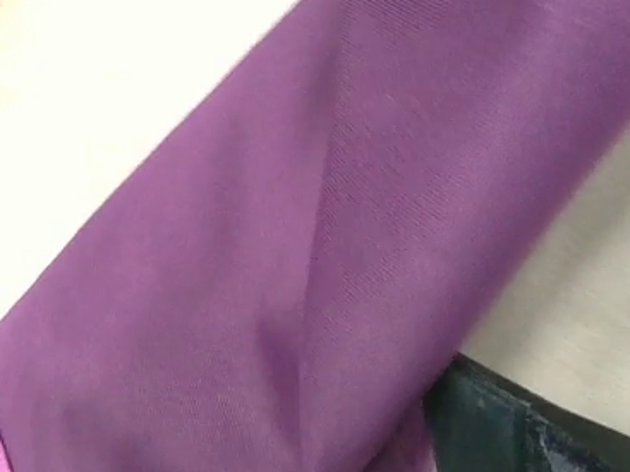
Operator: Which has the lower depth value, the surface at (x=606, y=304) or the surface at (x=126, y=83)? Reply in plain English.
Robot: The surface at (x=606, y=304) is in front.
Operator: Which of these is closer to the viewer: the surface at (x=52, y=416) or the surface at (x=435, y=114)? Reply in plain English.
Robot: The surface at (x=435, y=114) is nearer.
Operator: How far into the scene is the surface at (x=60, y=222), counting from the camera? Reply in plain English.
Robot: Approximately 8.5 in.
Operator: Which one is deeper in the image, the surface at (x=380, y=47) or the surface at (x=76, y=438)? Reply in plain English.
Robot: The surface at (x=76, y=438) is the farther one.
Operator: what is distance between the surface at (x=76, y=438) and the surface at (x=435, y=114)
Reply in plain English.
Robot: Roughly 4.1 in.
